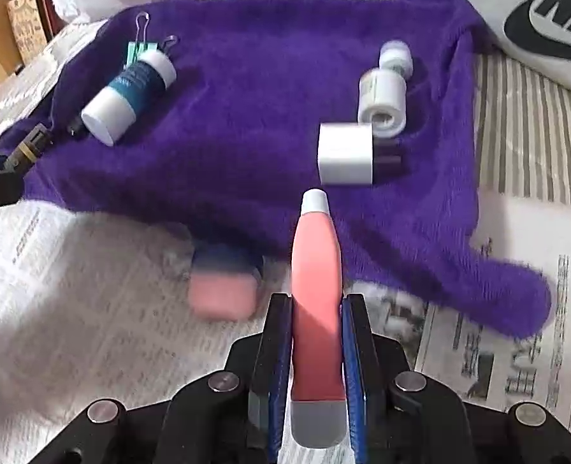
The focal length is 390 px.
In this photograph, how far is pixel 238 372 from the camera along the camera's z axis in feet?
0.290

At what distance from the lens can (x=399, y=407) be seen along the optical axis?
7.5 centimetres

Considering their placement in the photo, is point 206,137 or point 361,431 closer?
point 361,431

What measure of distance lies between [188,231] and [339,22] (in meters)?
0.201

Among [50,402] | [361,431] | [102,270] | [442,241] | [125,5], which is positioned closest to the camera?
[361,431]

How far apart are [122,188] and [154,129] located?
85mm

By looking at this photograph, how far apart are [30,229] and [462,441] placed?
0.986ft

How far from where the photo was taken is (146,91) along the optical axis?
265 millimetres

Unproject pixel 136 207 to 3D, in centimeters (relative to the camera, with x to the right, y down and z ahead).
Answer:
(-8.6, -1.3, 21.4)

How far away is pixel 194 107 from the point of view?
0.899 ft

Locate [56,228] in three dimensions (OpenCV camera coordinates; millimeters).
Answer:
(-166, 0, 248)

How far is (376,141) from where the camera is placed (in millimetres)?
207

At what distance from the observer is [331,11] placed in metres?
0.274

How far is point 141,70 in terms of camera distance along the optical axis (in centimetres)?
26.1

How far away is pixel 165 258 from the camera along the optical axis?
0.717 ft

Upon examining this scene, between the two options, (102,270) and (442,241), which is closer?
(442,241)

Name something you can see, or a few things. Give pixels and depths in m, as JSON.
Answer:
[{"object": "newspaper", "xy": [106, 283], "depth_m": 0.217}, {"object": "blue lid", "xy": [227, 258], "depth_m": 0.188}, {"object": "pink tube", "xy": [316, 315], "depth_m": 0.117}]

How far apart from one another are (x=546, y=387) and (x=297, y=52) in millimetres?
282
